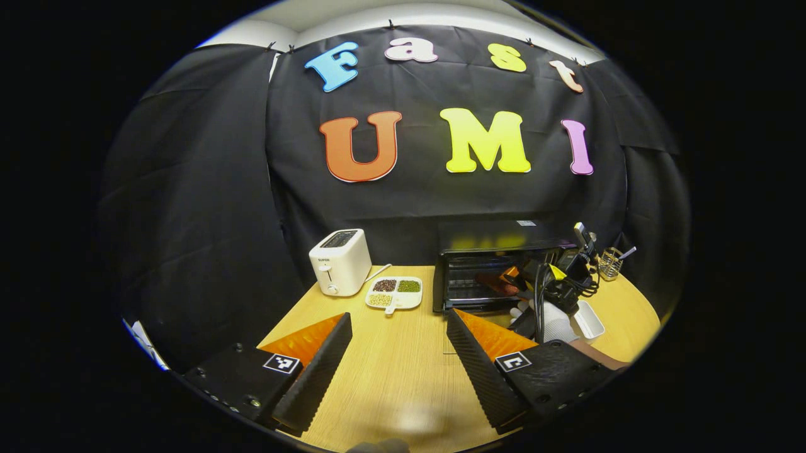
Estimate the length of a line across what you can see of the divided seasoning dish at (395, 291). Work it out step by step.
True size ≈ 15.0 cm
Opposite edges: (366, 295), (421, 295)
Apparent size = 421 - 366 = 55 px
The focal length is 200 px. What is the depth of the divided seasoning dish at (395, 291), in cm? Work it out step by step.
Depth = focal length × true size / apparent size = 200 × 15.0 / 55 = 54.5 cm
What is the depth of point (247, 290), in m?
0.54
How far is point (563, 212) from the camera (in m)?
0.63
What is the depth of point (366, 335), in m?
0.40
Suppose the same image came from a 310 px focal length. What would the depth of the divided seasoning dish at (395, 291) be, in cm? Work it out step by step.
Depth = focal length × true size / apparent size = 310 × 15.0 / 55 = 84.5 cm
